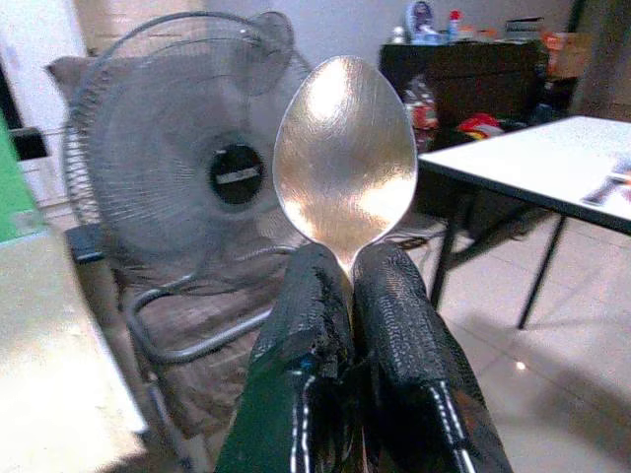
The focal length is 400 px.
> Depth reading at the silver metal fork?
no silver metal fork visible
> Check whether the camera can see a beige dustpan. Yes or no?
no
